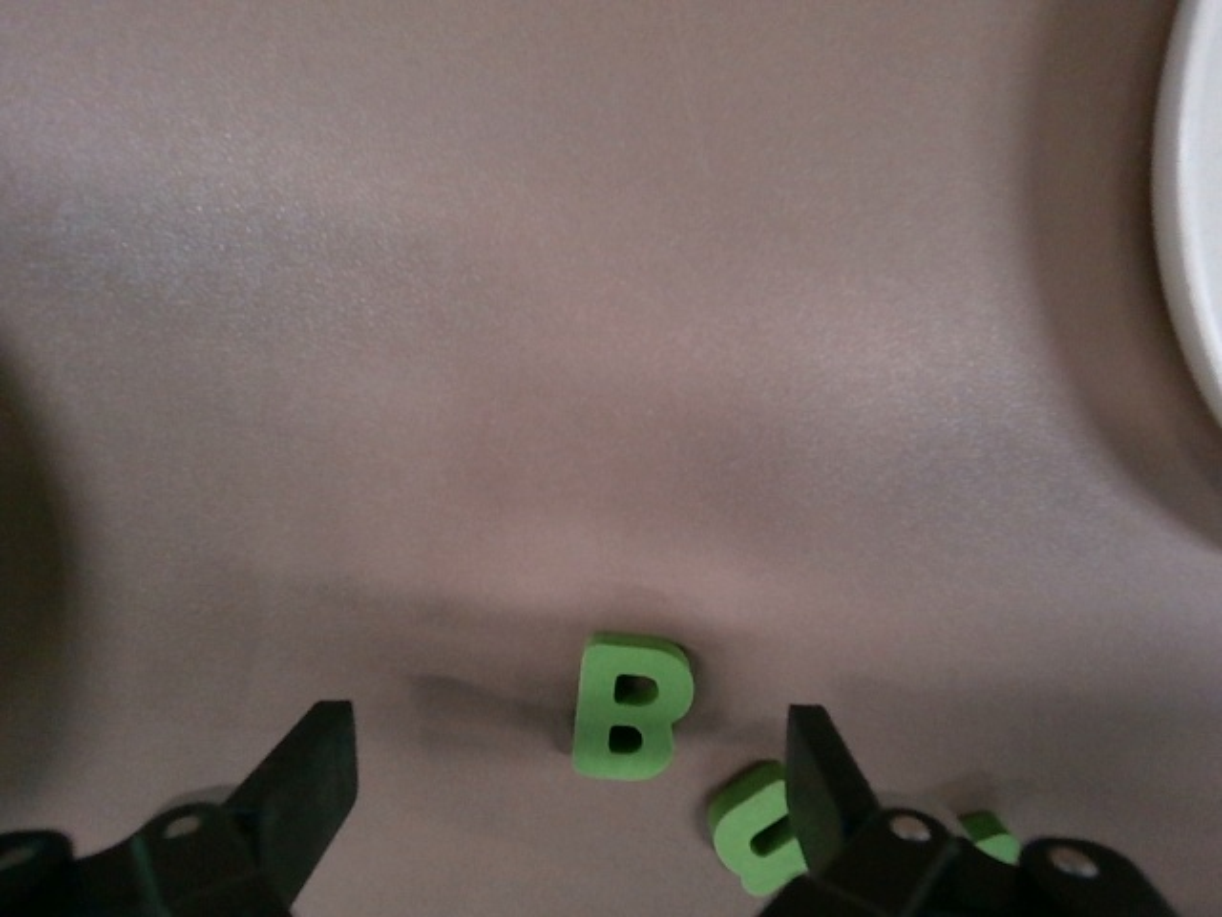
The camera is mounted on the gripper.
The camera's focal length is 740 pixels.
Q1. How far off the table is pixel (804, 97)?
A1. 0 mm

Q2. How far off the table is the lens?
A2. 157 mm

